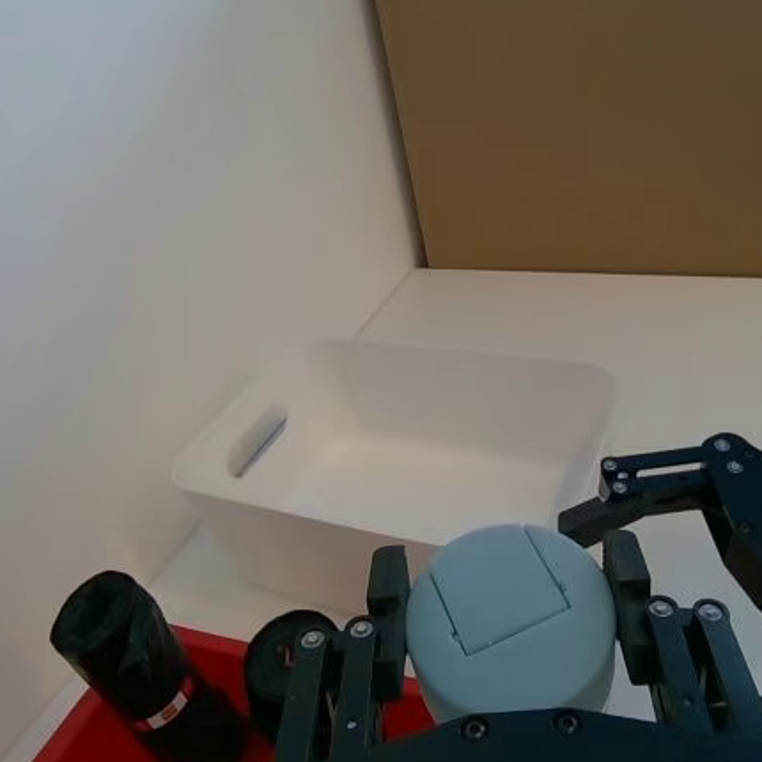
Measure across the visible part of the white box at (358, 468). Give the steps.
Actual size ≈ 30.6 cm
Opposite edges: (214, 532), (592, 365)
Size in pixels = sqrt((592 - 214)^2 + (532 - 365)^2) = 413 px
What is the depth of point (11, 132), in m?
0.443
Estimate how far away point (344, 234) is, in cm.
82.9
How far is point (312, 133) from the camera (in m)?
0.754
